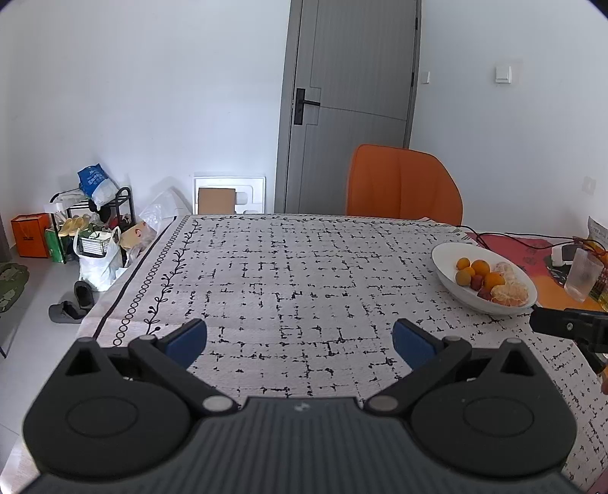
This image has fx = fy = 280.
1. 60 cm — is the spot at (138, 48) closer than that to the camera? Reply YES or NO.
NO.
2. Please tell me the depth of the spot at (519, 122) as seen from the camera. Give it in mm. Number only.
808
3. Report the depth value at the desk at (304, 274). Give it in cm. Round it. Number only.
41
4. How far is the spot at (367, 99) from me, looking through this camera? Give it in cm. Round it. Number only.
159
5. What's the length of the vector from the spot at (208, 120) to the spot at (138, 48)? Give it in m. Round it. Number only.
0.74
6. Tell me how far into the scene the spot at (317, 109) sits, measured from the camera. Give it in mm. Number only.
1588
